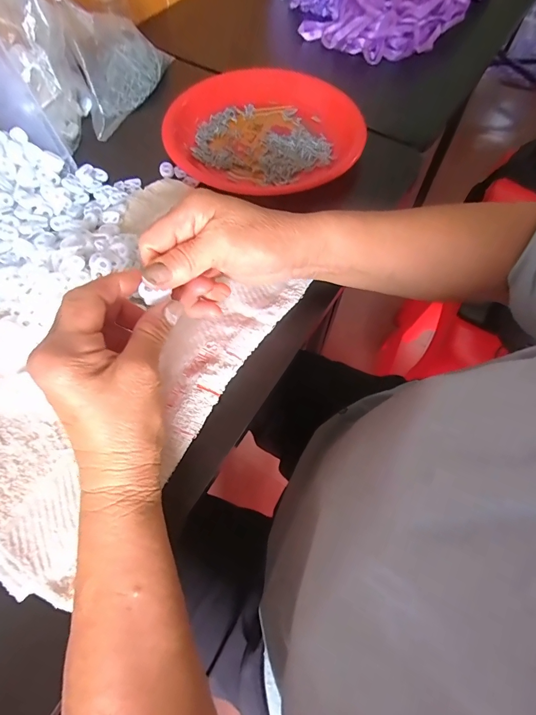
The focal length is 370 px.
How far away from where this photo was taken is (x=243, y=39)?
776 mm

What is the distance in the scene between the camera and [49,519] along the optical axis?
257 mm

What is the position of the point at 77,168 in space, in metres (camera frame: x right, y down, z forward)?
(-0.211, -0.209, 0.410)

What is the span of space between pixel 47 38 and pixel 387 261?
395 mm

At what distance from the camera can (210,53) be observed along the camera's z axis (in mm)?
802

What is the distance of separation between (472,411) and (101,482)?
229mm

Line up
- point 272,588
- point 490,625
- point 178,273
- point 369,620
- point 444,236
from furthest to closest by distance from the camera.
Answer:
point 272,588, point 444,236, point 178,273, point 369,620, point 490,625

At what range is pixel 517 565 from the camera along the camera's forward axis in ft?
0.53

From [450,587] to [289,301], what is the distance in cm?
24.0

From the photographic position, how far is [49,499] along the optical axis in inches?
10.37

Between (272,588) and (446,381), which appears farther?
(272,588)

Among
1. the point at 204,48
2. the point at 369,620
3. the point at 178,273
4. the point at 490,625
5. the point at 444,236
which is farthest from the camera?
the point at 204,48

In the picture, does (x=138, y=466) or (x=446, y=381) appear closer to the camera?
(x=138, y=466)

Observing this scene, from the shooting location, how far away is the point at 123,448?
0.686 ft

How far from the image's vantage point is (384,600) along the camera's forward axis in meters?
0.19

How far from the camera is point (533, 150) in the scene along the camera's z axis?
2.778 feet

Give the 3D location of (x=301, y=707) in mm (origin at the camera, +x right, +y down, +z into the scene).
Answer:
(17, 180, 190)

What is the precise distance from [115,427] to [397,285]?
255 millimetres

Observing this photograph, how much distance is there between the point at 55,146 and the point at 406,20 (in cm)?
51.8

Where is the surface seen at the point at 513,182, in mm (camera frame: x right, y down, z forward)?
(575, -409, 865)

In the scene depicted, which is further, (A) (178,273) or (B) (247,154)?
(B) (247,154)

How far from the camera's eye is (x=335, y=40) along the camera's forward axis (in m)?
0.54

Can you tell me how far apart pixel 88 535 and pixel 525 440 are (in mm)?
238
